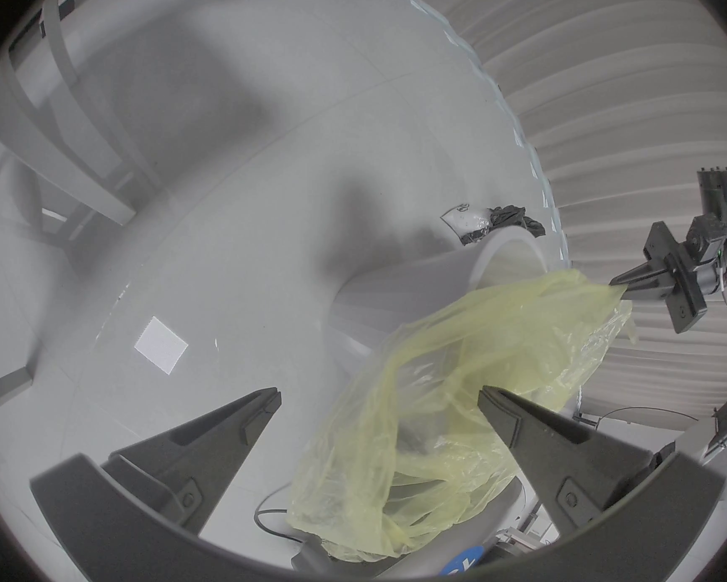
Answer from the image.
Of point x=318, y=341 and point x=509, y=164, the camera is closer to point x=318, y=341.
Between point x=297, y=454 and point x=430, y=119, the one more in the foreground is point x=297, y=454.
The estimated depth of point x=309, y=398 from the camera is 31 cm.
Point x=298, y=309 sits 30 cm from the camera.
